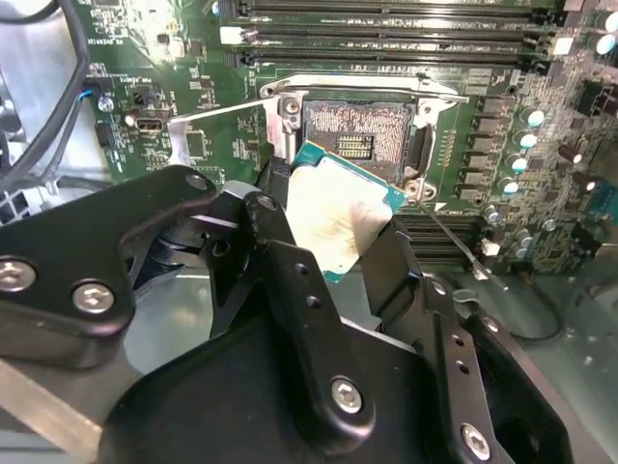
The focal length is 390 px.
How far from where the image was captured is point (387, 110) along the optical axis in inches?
7.86

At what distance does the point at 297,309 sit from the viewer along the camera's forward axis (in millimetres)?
73

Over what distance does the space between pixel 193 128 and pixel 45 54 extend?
86mm

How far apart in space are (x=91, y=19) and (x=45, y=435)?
0.193 meters

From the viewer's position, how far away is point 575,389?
0.195 meters

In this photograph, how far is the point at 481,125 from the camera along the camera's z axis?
7.87 inches

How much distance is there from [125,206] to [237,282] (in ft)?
0.110

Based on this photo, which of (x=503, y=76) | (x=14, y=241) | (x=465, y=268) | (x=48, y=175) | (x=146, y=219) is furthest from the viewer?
(x=465, y=268)

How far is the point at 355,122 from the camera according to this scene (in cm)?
20.3

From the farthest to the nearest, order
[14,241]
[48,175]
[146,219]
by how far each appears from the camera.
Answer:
[48,175] → [146,219] → [14,241]

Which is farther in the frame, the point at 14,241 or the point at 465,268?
the point at 465,268

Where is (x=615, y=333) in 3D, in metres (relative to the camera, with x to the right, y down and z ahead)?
(0.161, 0.054, 0.198)

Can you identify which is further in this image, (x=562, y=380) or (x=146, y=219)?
(x=562, y=380)

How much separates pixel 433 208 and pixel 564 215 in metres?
0.084

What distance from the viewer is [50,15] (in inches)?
7.31

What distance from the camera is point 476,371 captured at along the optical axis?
0.282ft

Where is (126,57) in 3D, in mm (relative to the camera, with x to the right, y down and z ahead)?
(-91, -86, 190)

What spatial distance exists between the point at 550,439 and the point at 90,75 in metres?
0.234

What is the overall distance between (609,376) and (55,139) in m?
0.299

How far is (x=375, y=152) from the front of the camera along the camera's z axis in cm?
21.2

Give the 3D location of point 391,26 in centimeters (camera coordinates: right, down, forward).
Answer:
(4.0, -9.6, 17.9)

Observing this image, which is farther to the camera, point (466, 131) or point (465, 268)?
point (465, 268)

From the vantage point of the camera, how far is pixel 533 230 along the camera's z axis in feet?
0.805
